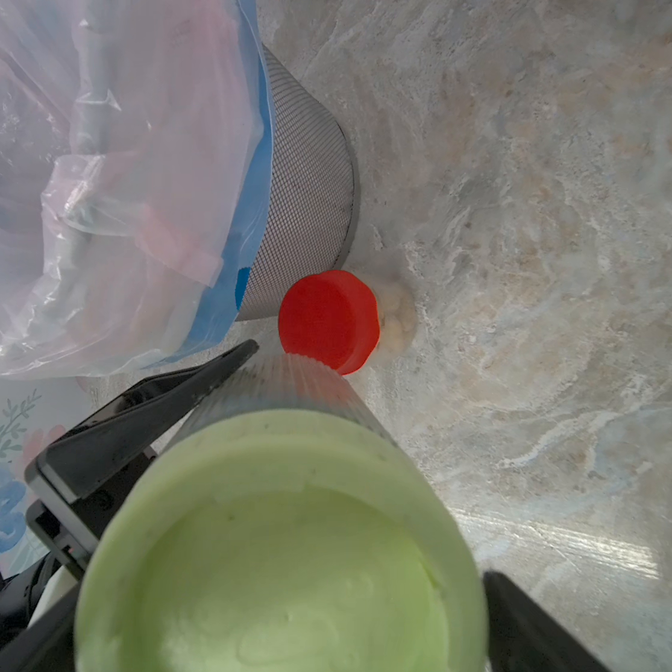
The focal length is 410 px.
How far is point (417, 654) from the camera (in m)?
0.078
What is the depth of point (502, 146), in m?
0.324
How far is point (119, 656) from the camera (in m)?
0.072
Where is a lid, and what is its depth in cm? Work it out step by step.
Position in the image: (328, 312)
Opposite edges: (284, 299), (379, 336)
Apparent span = √((379 - 284)² + (336 - 299)²) = 102 px
Actual span ≈ 7.2 cm
Distance from the camera = focal length · actual span / apparent span = 410 · 7.2 / 102 = 28.9 cm
